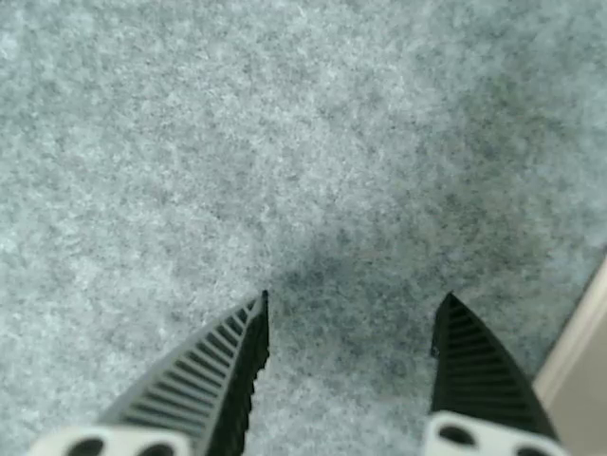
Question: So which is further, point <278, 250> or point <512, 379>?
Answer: Point <278, 250>.

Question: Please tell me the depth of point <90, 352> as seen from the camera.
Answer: ~6.1 inches.

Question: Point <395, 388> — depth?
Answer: ~6.1 inches.

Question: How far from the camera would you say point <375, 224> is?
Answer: ~5.5 inches.

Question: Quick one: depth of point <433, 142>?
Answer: ~5.2 inches.

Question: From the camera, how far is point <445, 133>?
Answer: ~5.2 inches.

